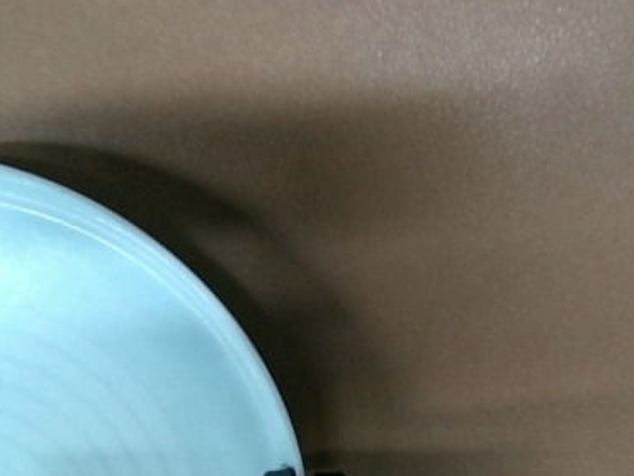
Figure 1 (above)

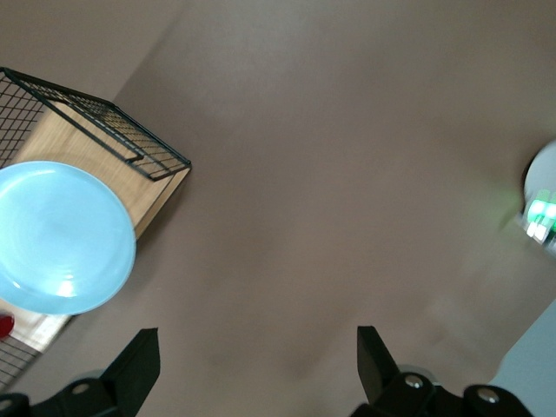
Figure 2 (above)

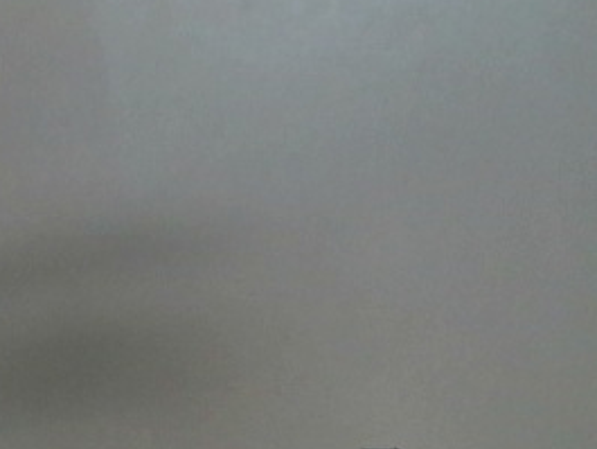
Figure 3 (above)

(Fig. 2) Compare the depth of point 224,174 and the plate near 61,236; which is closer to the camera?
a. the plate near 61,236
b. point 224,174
a
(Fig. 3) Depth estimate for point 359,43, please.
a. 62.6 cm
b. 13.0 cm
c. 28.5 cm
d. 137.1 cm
a
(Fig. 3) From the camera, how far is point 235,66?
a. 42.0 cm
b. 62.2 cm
b
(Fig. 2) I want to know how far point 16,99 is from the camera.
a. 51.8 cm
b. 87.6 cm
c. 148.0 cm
a
